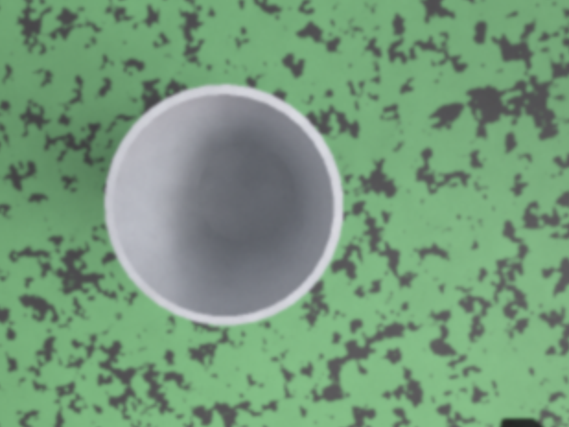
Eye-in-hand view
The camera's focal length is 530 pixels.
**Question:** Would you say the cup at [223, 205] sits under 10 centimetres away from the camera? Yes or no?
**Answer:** No.

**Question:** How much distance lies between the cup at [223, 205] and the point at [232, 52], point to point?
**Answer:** Around 81 millimetres.

